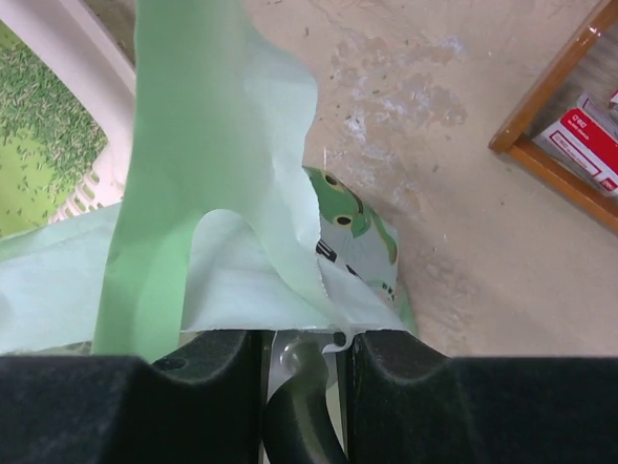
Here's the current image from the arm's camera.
### Kindly provide the distance between pixel [413, 146] and pixel [28, 177]. (in centimeters) Format: JSON
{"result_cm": 38.5}

### In three-dimensional space, how far apart are pixel [299, 373] and pixel [12, 175] (centimeters)? Format: JSON
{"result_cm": 45.3}

### Could you estimate how far pixel [12, 175] is from the camera (centimeters)? Format: JSON
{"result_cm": 42.6}

### How much distance separates the camera from pixel [426, 208] (centimeters)? Format: JSON
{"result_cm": 35.0}

### Compared with pixel [413, 146], is pixel [28, 177] farther from the camera? Format: JSON
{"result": true}

### Depth of pixel [299, 373] from the viewer (centimeters)? Format: JSON
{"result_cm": 10.7}

